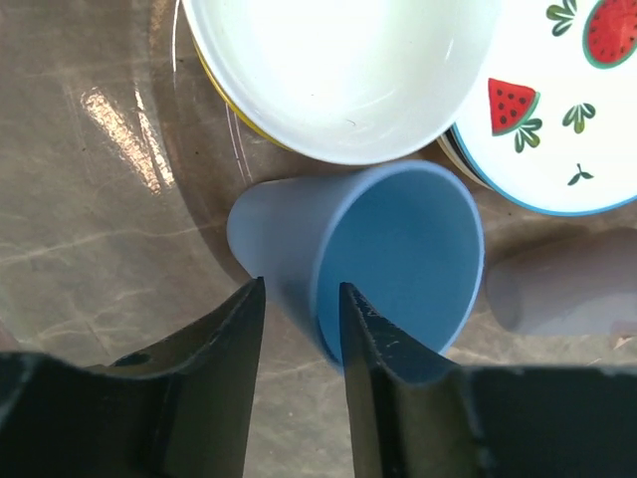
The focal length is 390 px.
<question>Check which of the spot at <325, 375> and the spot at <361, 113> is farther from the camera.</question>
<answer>spot at <325, 375></answer>
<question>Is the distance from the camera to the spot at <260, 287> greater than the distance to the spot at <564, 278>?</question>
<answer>nope</answer>
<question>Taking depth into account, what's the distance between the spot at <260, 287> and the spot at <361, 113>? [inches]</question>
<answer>3.7</answer>
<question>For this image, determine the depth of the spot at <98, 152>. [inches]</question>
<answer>9.2</answer>
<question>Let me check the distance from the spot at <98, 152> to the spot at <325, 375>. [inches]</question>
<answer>9.3</answer>
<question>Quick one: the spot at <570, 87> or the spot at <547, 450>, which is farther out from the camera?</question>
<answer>spot at <570, 87></answer>
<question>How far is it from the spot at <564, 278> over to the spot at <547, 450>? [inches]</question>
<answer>11.2</answer>
